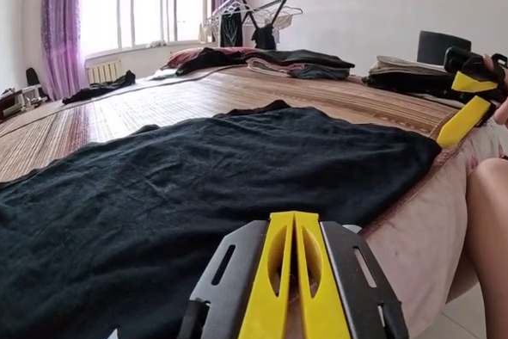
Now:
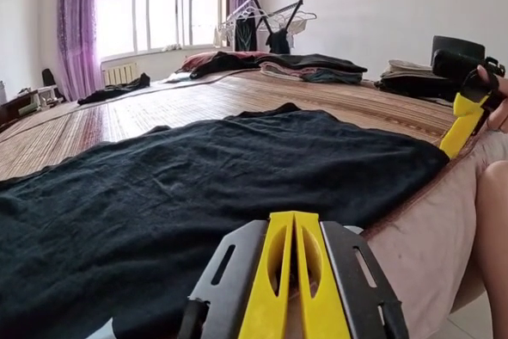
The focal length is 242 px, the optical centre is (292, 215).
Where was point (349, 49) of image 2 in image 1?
[335, 44]
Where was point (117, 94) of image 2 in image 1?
[102, 92]
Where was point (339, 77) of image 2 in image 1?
[326, 72]
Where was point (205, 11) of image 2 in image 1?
[190, 7]
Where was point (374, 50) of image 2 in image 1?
[360, 45]
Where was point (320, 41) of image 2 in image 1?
[305, 37]
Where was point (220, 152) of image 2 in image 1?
[212, 152]
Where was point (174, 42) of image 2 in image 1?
[159, 38]
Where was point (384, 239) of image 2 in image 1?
[381, 237]
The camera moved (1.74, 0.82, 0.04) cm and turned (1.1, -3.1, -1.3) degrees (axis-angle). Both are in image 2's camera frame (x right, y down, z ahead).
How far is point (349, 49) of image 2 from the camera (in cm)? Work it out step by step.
Same point in image 1: (335, 44)
Lens distortion: too large to triangulate
Depth ≈ 415.1 cm
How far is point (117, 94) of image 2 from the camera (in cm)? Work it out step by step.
Same point in image 1: (102, 92)
Lens distortion: too large to triangulate
Depth ≈ 171.7 cm
